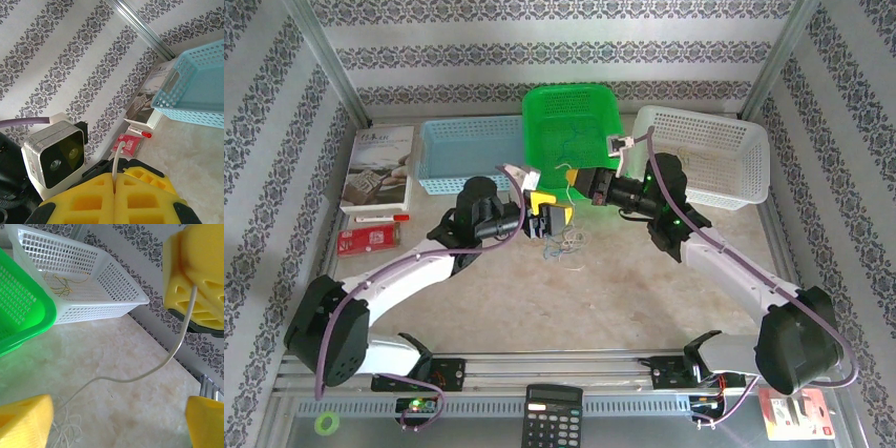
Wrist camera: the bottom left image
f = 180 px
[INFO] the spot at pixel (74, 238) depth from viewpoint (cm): 72.6
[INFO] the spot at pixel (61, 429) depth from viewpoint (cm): 29.0
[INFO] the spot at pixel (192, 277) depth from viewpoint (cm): 6.3
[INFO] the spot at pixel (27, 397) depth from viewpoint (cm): 29.5
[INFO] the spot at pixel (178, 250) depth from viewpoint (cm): 6.4
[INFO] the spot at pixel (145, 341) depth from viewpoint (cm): 60.4
